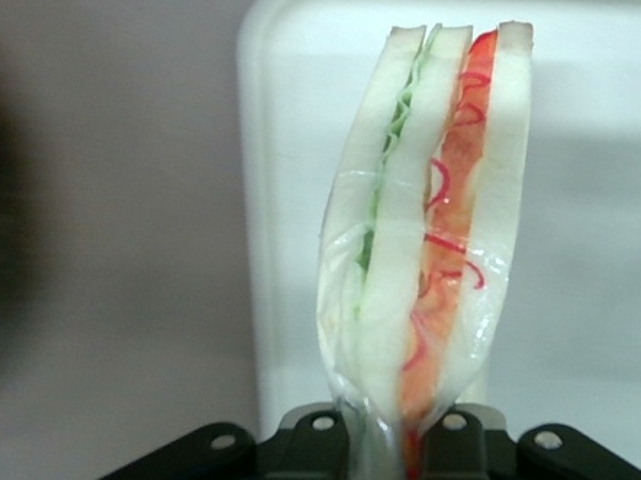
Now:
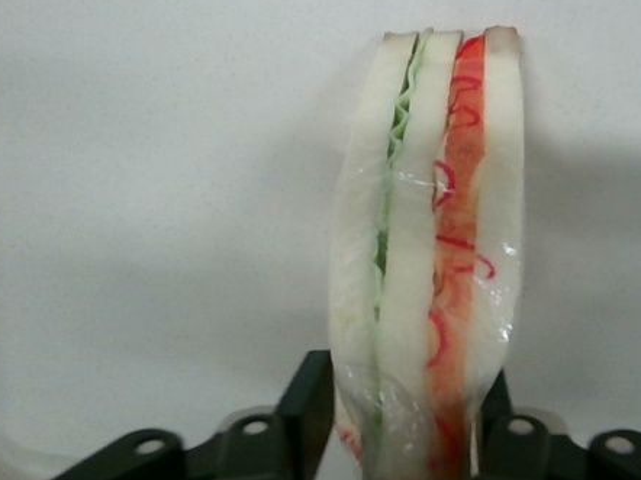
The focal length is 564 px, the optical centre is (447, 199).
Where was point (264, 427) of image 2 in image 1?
on the gripper
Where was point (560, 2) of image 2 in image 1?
out of view
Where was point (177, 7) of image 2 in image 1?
hidden
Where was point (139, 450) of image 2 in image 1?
on the gripper
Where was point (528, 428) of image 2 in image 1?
on the gripper
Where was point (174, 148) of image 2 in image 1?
hidden
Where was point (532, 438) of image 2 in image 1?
on the gripper
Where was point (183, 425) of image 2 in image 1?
hidden
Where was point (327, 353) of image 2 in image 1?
on the gripper
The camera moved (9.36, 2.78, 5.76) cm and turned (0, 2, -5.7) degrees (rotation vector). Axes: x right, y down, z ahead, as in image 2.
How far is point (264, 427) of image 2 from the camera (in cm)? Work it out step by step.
Same point in image 1: it moves with the camera, so can't triangulate
Depth by eye ≈ 11.6 cm
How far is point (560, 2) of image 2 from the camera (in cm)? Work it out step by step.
Same point in image 1: out of view, so can't triangulate
Depth by eye ≈ 19.1 cm
